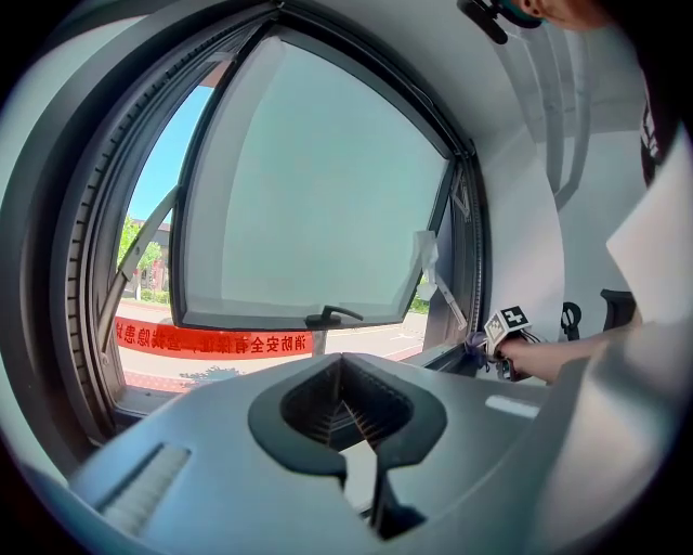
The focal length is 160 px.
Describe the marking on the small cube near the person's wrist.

The cube has a black and white blocky square pattern on its faces.

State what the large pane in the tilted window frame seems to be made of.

The pane seems to be made of glass.

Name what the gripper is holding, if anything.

Nothing that can be seen

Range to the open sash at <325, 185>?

0.389 m

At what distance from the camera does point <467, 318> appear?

0.488 m

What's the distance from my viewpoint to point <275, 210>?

0.353 m

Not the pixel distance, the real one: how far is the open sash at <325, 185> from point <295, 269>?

0.233 m

